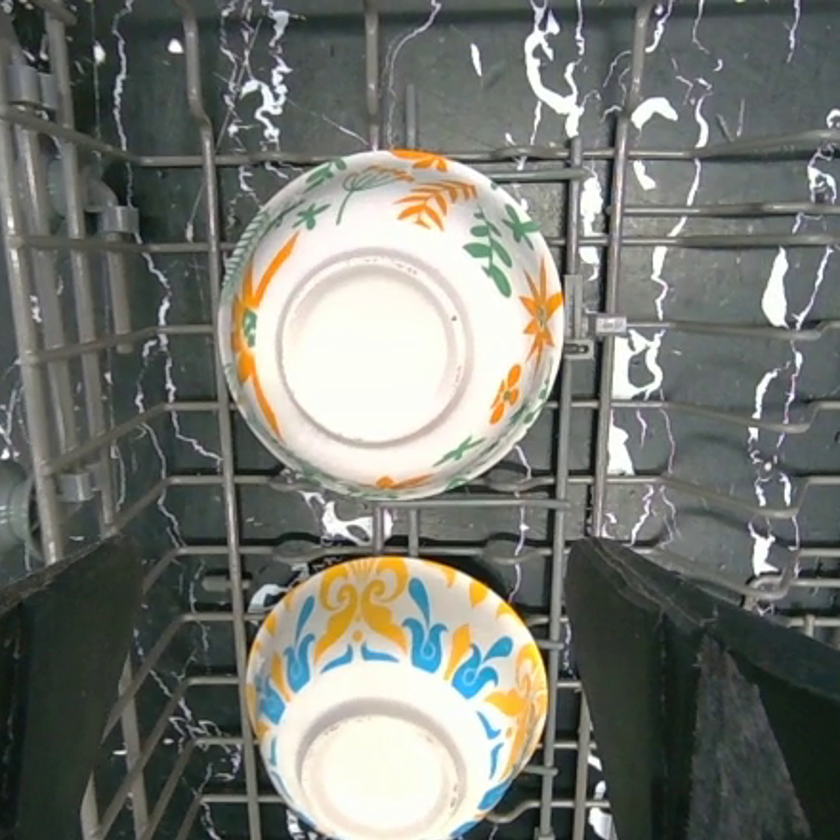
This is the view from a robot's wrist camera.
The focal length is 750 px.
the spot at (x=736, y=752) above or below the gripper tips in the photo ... below
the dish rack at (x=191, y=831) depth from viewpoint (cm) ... 33.9
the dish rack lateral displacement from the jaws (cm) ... left: 8.4
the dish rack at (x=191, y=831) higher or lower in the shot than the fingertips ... lower
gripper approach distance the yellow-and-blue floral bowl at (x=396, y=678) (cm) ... 2.2
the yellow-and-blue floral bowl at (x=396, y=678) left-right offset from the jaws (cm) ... right: 0.9
